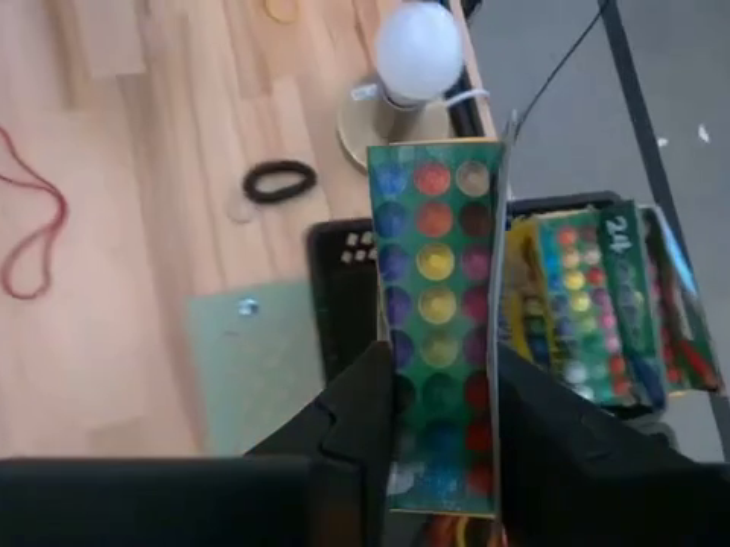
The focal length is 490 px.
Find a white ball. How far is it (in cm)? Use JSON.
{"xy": [420, 38], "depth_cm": 29.8}
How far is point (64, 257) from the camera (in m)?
0.36
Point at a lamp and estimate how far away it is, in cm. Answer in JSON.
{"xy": [393, 113], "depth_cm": 37.2}
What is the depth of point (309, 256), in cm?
20.3
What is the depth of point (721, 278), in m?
1.52
